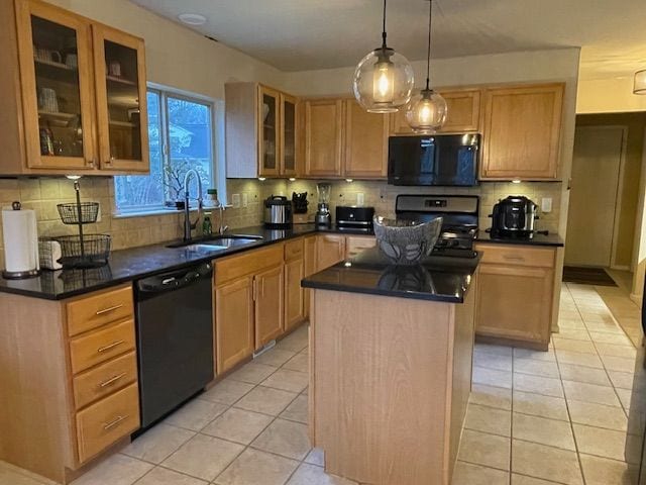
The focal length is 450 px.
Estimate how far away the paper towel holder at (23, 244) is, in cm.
211.2
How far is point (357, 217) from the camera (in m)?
4.48
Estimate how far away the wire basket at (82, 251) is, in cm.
240.6
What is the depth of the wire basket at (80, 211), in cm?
241.6
